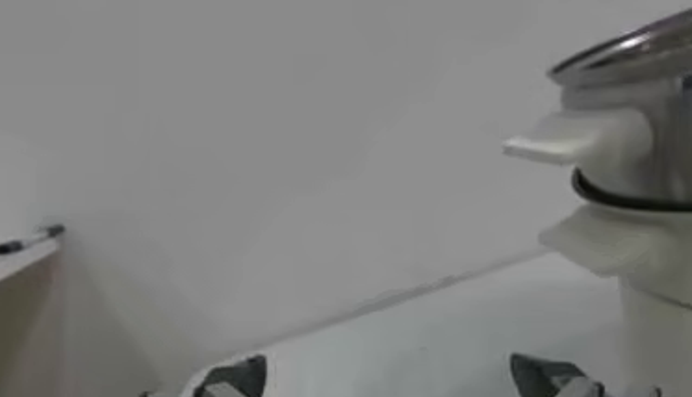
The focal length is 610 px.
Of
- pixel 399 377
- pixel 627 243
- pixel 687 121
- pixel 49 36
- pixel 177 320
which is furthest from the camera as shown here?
pixel 177 320

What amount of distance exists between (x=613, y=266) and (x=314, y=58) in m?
0.45

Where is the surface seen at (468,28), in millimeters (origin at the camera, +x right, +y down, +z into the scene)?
(131, -180, 655)

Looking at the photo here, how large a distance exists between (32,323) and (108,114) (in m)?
0.28

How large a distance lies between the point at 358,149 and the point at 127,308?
0.34 m

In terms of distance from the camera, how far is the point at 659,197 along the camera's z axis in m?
0.29

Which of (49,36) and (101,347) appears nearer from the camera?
(49,36)

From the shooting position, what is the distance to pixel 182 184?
702 millimetres

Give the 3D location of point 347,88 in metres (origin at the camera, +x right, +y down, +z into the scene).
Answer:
(0.002, -0.120, 0.672)

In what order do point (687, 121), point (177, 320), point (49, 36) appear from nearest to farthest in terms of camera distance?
1. point (687, 121)
2. point (49, 36)
3. point (177, 320)

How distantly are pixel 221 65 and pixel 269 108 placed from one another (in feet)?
0.23

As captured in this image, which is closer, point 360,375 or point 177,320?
point 360,375

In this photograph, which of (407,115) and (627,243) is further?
(407,115)

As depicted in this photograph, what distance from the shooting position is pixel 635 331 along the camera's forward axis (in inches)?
14.24

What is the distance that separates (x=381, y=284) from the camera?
71.8 centimetres

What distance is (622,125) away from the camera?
0.28 metres

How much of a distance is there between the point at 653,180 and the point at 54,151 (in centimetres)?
63.3

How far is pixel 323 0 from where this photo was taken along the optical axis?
2.148ft

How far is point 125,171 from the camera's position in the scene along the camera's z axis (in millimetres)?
702

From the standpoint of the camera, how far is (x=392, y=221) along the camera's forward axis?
70.2cm

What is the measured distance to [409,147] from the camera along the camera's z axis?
2.244ft

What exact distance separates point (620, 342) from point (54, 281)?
0.62m

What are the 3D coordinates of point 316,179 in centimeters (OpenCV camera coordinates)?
(-3.4, -2.1, 69.5)
